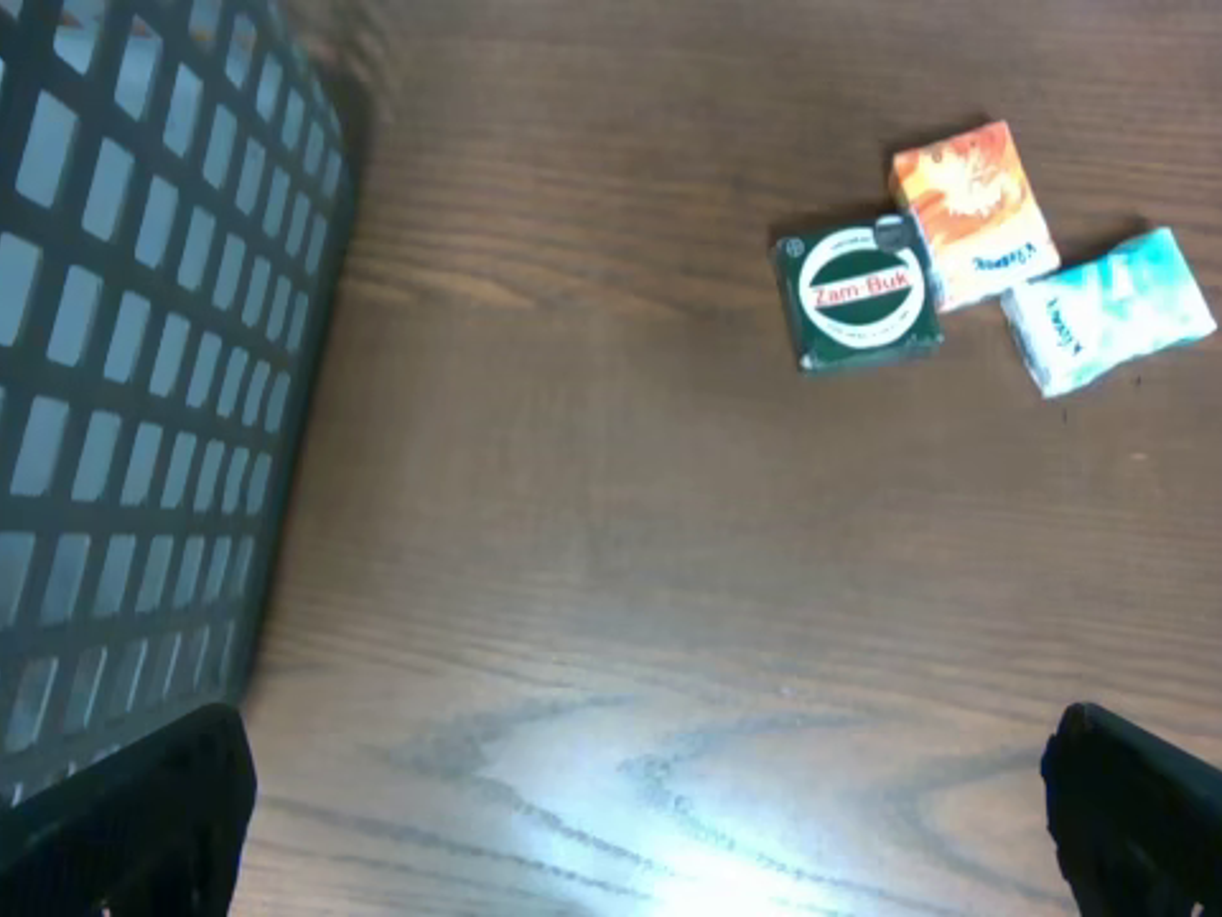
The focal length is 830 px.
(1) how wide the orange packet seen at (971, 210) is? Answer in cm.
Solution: About 5.1 centimetres across.
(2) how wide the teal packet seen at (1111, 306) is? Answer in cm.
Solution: About 4.6 centimetres across.
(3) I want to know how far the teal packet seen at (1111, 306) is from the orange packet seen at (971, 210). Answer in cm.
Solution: 7.3 centimetres
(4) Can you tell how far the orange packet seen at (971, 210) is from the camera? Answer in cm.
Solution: Somewhere near 37.0 centimetres.
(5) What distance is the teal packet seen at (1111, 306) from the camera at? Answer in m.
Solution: Somewhere near 0.354 metres.
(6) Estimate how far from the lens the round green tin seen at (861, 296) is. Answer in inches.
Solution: About 14.6 inches.
